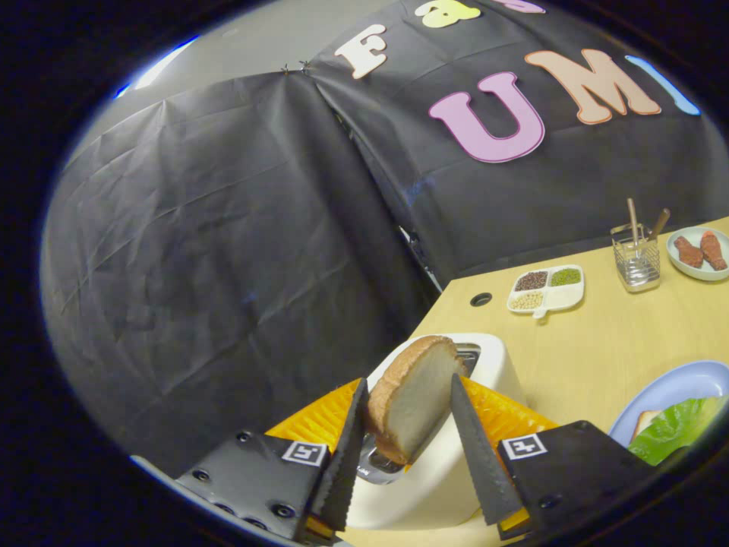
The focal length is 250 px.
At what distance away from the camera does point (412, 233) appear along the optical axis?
2.880 feet

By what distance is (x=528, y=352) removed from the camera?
1.008 feet

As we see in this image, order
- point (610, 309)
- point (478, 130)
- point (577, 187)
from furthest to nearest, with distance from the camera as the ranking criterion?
point (478, 130) → point (577, 187) → point (610, 309)

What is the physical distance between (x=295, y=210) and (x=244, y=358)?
0.498 metres

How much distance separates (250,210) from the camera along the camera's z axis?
0.654 m

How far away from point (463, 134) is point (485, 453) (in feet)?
2.784

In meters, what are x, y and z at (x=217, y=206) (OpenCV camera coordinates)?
(-0.434, -0.220, 0.605)

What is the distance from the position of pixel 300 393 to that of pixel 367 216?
2.142 ft

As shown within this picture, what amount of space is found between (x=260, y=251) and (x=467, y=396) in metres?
0.664

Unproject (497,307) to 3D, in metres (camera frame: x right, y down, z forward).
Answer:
(0.283, 0.083, 0.475)

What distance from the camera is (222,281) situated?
583 mm

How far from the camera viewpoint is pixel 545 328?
0.331 meters

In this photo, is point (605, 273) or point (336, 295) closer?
point (605, 273)

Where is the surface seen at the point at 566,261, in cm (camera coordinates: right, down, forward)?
(49.7, -4.1, 47.4)

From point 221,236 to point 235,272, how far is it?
12.2 centimetres

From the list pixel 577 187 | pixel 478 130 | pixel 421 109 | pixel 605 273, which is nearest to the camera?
pixel 605 273

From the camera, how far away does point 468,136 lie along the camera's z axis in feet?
2.022

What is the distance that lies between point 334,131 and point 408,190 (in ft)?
1.300

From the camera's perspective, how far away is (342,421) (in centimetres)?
9.2

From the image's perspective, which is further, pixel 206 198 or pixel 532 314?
pixel 206 198

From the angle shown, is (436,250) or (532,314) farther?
(436,250)

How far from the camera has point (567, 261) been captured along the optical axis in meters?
0.467

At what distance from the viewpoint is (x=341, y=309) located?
0.723 m
